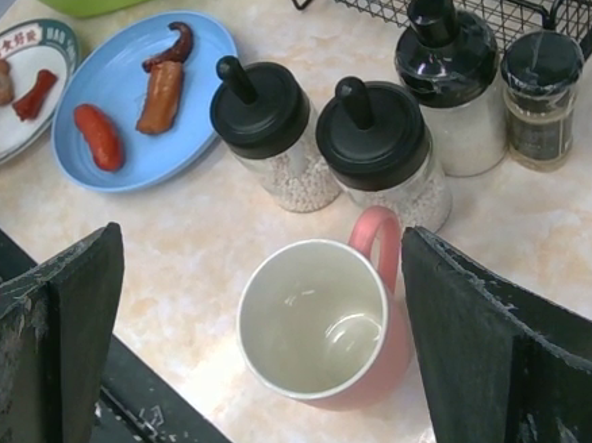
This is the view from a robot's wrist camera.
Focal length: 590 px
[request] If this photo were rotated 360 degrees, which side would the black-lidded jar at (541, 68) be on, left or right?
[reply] Right.
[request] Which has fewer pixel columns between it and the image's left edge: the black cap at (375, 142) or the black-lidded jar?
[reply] The black cap.
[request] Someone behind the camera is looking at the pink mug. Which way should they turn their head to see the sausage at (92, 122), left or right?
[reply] Left.
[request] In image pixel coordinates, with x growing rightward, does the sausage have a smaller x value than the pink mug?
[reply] Yes.
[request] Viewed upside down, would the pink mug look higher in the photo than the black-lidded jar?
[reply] Yes.
